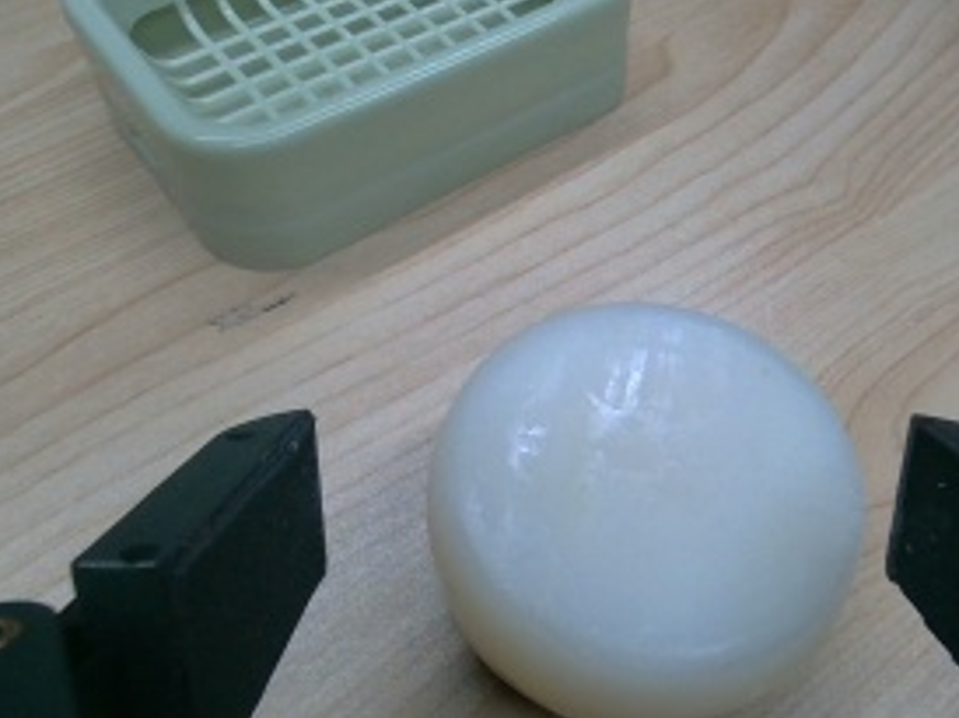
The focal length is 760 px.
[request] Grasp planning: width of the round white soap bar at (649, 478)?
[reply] around 63 millimeters
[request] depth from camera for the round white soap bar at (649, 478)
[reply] around 109 millimeters
